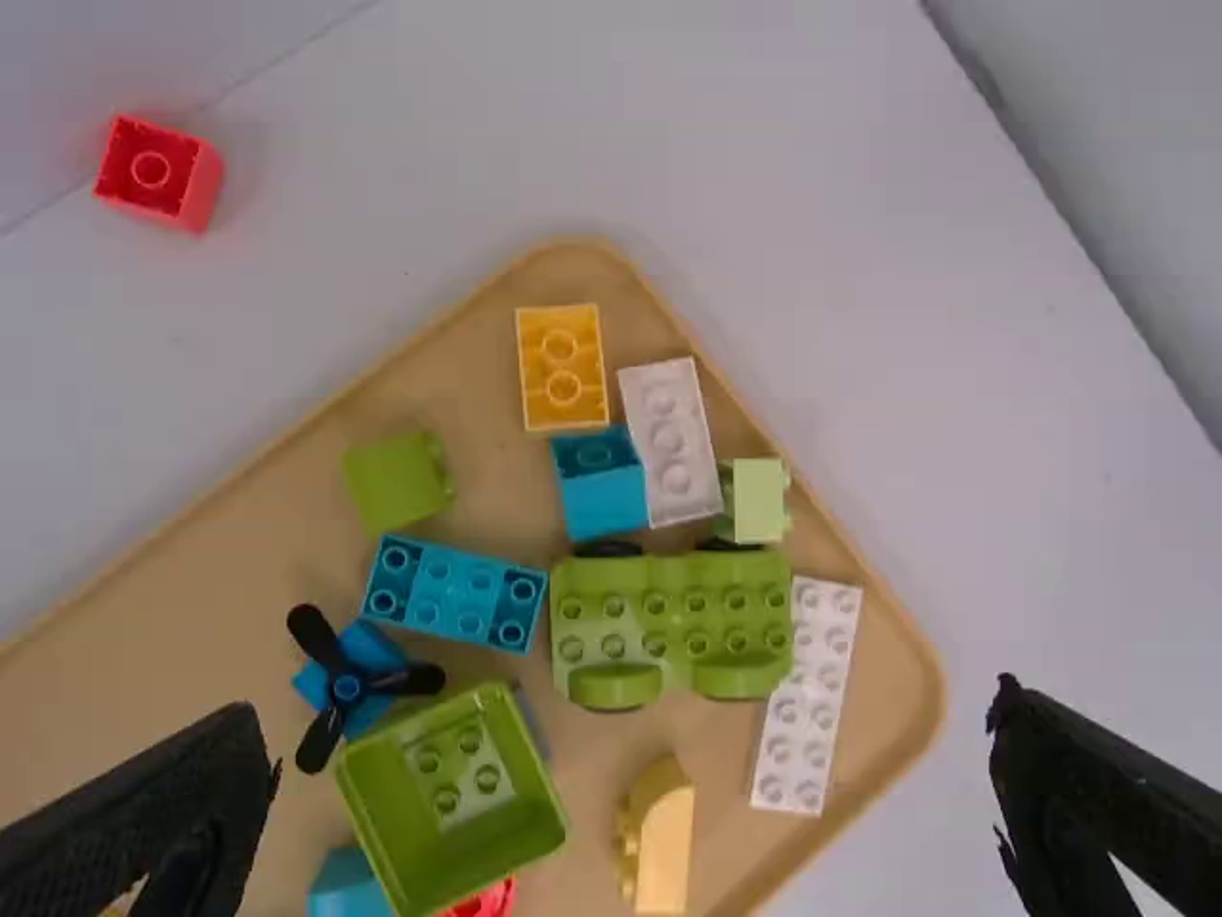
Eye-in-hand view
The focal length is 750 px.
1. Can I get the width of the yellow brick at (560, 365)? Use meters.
About 0.033 m.
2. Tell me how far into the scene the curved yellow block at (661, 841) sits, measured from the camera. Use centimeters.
About 27.9 cm.
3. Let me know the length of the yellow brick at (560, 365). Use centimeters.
That's around 5.1 cm.
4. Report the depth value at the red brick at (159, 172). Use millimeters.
That's 280 mm.
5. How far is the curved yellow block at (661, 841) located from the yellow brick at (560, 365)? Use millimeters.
approx 185 mm
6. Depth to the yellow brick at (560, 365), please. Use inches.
That's 11.4 in.
